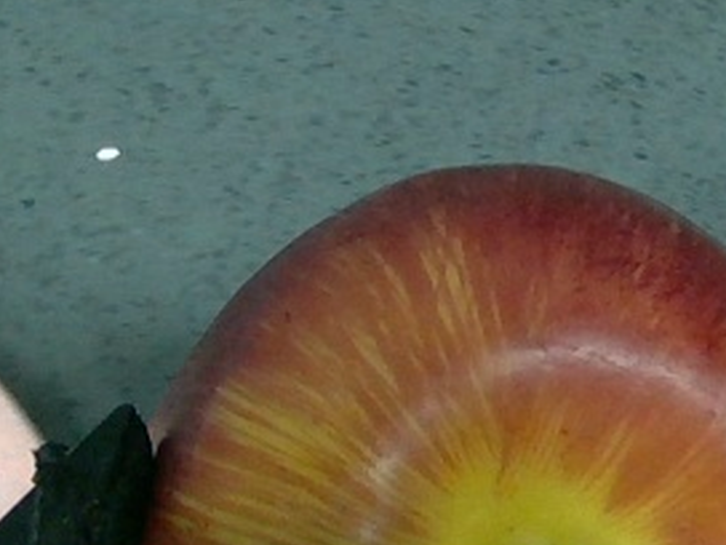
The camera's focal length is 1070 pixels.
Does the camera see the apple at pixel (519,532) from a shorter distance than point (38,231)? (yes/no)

Yes

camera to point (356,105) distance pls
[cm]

28.0 cm

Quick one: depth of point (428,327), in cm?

8.6 cm

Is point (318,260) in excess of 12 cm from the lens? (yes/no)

No

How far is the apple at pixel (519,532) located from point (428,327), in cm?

1.8 cm

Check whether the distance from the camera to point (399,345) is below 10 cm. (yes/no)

Yes

